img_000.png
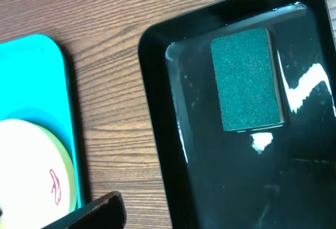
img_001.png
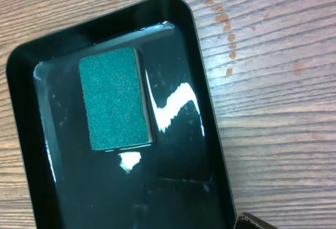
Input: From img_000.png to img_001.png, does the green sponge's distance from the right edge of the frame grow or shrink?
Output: Grow.
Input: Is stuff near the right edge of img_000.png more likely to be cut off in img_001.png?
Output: No.
